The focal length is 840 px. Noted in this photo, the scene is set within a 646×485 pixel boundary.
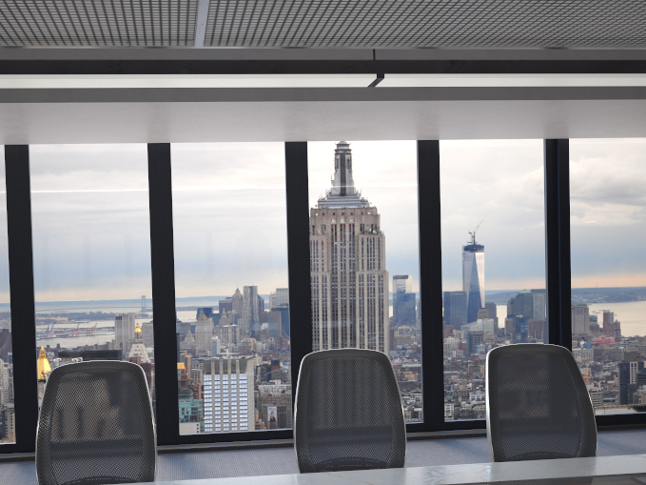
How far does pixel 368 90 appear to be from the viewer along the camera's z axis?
17.4 ft

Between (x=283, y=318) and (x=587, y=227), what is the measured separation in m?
2.80

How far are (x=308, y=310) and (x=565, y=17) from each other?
15.3 feet

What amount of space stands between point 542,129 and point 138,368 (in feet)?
14.3

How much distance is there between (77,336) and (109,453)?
3.69 m

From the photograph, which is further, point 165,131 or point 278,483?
point 165,131

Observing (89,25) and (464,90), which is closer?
(89,25)

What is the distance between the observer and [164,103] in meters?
5.12

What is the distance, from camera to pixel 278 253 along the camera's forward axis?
23.5ft

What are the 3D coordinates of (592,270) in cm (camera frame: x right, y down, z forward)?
(236, 25, 758)

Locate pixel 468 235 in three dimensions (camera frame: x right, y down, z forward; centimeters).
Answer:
(126, -5, 745)

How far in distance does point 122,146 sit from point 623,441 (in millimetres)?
4810

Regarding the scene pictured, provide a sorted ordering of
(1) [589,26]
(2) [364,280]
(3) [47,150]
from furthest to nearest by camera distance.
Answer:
(2) [364,280] > (3) [47,150] > (1) [589,26]

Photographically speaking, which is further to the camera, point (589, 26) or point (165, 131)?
point (165, 131)

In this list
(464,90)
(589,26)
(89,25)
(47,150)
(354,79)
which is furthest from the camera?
(47,150)

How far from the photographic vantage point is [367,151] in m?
7.31

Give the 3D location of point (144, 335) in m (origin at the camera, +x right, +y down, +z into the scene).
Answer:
(-1.49, 0.78, 6.93)

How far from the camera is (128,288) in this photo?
272 inches

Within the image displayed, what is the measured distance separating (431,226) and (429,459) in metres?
2.01

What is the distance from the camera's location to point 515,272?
752cm

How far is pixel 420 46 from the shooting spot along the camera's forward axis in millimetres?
2984

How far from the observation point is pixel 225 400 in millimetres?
7039

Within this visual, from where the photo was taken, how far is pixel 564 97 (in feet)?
18.1
